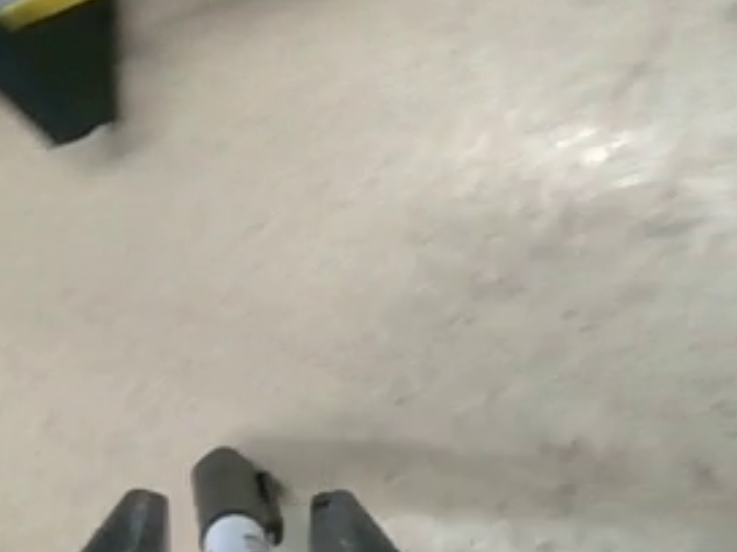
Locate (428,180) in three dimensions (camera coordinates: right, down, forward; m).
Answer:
(0.009, -0.015, 0.200)

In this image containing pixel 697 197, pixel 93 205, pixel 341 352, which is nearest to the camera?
pixel 697 197

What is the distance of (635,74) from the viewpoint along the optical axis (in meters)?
0.178

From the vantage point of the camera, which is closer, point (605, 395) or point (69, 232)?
point (605, 395)

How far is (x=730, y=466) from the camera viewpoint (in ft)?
0.548

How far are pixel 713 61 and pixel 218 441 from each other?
0.114 metres

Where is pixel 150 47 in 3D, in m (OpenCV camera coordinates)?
(-0.045, -0.046, 0.244)

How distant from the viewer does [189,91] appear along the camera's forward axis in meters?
0.236

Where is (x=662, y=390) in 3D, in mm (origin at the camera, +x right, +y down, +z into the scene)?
(42, 17, 174)

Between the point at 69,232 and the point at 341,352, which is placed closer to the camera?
the point at 341,352

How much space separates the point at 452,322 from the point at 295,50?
60mm

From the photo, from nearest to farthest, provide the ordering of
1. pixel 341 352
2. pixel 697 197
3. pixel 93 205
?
pixel 697 197 → pixel 341 352 → pixel 93 205

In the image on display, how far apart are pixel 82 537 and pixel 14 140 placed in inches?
3.67

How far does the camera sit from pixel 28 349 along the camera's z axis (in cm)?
26.8

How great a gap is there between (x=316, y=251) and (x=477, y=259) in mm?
34

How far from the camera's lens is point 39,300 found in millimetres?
265

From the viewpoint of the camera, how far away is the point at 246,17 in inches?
8.92

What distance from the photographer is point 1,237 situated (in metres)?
0.275

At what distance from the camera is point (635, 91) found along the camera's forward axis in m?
0.178

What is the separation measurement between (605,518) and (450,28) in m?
0.082

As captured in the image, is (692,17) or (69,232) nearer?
(692,17)

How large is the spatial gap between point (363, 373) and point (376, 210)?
0.028 m

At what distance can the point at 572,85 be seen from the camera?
0.605 ft
